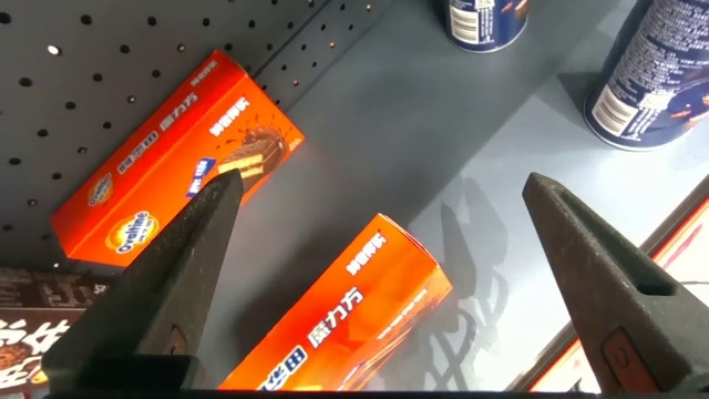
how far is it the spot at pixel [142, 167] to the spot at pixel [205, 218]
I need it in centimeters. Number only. 18.7
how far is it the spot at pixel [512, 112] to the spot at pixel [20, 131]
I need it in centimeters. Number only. 33.3
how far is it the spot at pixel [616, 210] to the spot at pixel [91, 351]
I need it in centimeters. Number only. 28.6
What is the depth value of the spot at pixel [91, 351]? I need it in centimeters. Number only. 6.2
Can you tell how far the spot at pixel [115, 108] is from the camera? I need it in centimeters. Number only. 24.9
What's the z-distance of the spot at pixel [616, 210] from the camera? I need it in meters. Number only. 0.243
